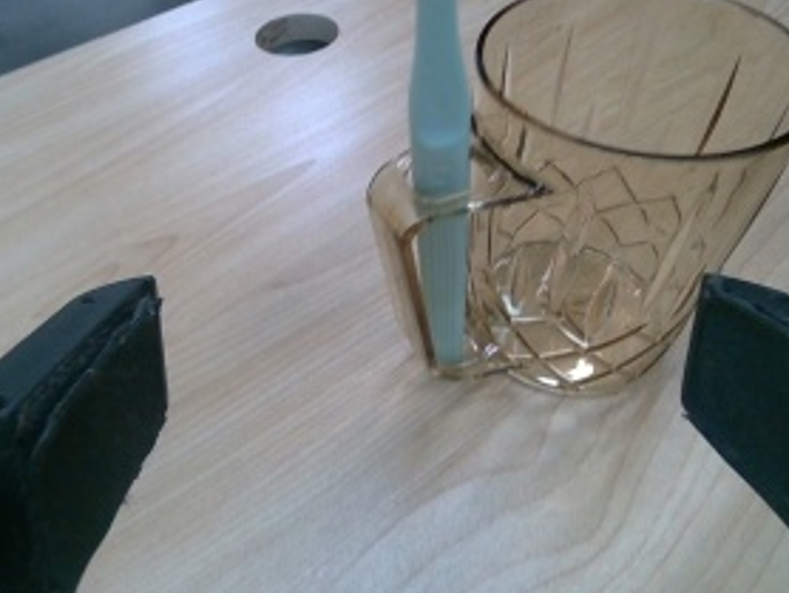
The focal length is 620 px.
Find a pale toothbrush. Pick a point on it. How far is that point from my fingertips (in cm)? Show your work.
Where the fingertips would meet: at (410, 310), depth ≈ 11.4 cm
Pale toothbrush: at (438, 143), depth ≈ 12.6 cm
Forward = object depth − fingertip depth = 12.6 − 11.4 = 1.2 cm
Right of the fingertips ≈ 0.7 cm
Down from the fingertips ≈ -3.3 cm
Total distance = √(forward² + right² + down²) = √(1.2² + 0.7² + (-3.3)²) = 3.6 cm
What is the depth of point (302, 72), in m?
0.34
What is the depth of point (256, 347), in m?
0.22
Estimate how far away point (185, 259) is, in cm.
24.9
